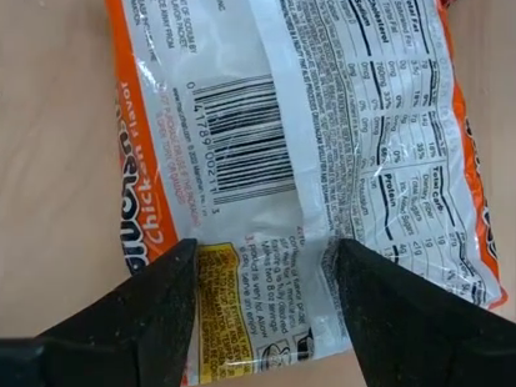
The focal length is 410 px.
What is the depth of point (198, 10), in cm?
10.6
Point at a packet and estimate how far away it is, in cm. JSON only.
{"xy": [296, 142], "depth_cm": 10.4}
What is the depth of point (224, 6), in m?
0.105
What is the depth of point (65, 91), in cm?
12.3
